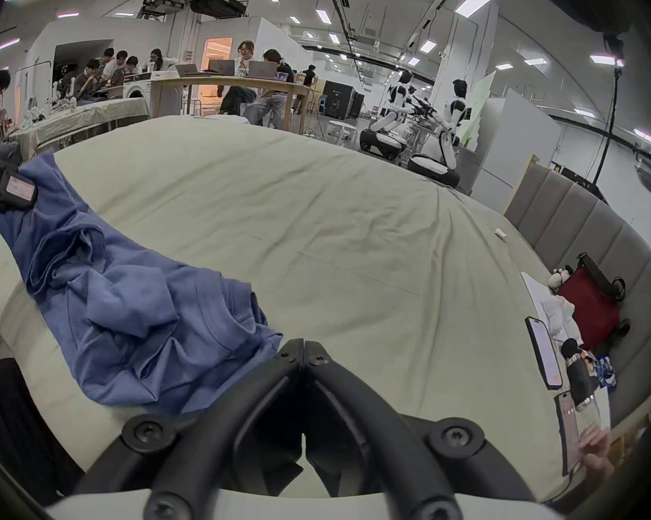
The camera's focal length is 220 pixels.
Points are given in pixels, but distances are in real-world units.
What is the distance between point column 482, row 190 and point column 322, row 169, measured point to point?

2.92 m

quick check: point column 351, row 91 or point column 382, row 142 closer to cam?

point column 382, row 142

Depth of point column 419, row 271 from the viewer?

0.34 m

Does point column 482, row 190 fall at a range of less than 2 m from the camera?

no

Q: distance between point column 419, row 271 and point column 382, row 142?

3.38 m

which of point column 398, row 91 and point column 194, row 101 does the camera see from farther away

point column 398, row 91

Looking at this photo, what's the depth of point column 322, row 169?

0.59 m

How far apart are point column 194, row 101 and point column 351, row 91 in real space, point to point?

6.08 m

